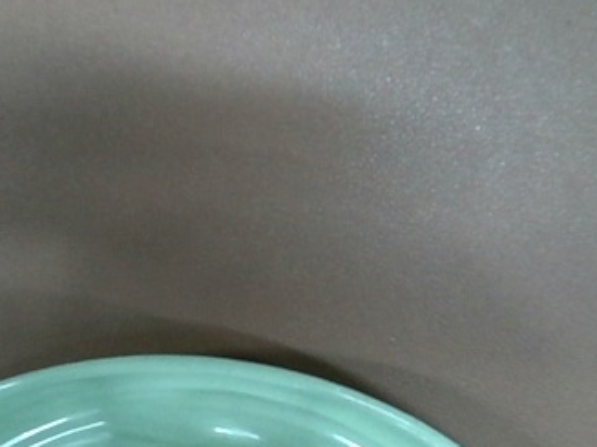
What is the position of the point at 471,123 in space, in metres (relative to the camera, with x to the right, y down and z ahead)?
(0.037, -0.021, 0.157)

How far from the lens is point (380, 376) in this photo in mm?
164

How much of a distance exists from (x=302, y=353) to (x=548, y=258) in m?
0.059

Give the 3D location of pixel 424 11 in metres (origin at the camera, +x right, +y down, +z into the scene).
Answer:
(0.026, -0.044, 0.153)

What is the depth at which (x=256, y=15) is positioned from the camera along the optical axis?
5.97 inches

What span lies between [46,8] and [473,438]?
5.37 inches

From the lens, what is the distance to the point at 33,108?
0.499 ft

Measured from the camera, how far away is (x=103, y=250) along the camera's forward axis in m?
0.157

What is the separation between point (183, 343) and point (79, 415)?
2.9cm

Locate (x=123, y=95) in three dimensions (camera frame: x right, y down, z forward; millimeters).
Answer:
(-38, -28, 153)

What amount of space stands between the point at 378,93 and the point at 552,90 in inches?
1.45

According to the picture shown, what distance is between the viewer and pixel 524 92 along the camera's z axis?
15.6 cm

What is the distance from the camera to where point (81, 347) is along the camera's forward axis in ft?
0.525

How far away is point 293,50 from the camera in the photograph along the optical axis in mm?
153

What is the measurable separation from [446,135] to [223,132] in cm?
4.8

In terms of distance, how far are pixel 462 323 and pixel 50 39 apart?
0.110 metres

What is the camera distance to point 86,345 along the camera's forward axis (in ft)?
0.524

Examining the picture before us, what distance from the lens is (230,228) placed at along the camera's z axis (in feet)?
0.516
